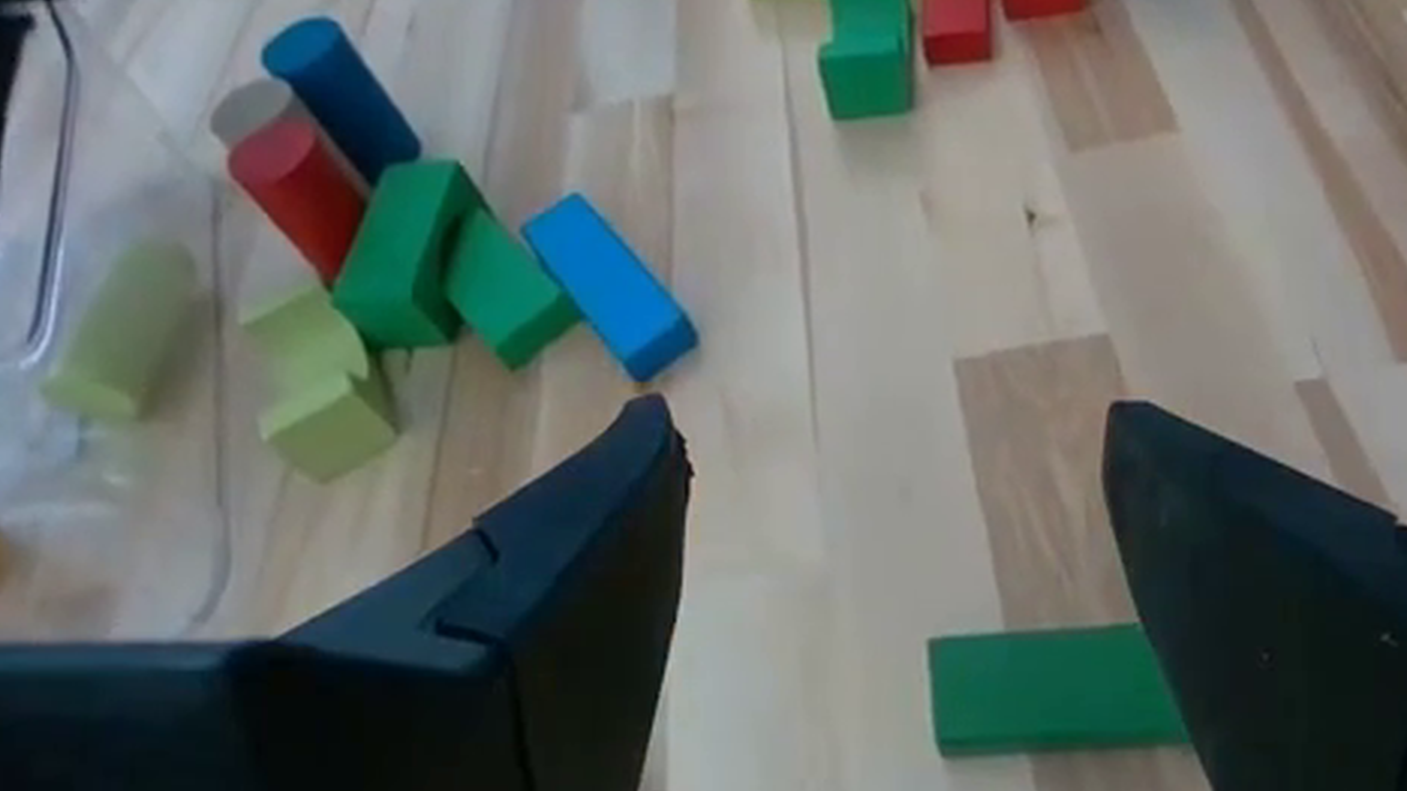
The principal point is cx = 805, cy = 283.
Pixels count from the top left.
Q1. How is the red cylinder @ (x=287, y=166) positioned relative to the camera? Give its x, y, z in cm, where the axes are x right, y down, z forward.
A1. [-16.8, -3.8, 31.4]

